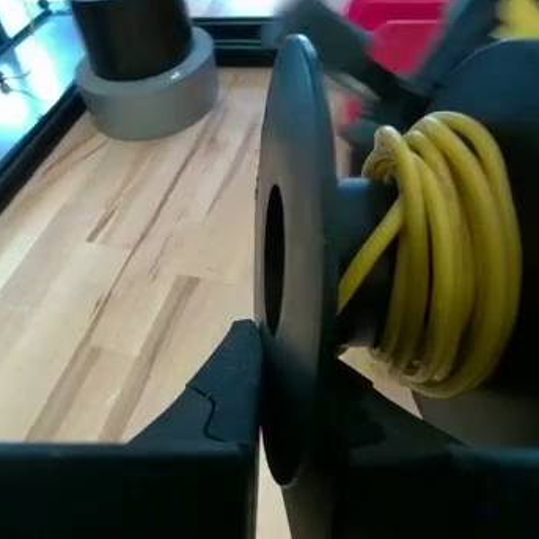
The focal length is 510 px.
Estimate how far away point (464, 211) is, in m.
0.088
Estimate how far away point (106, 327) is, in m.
0.348
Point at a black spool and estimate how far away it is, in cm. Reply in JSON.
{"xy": [129, 13], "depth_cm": 42.1}
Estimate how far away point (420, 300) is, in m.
0.087
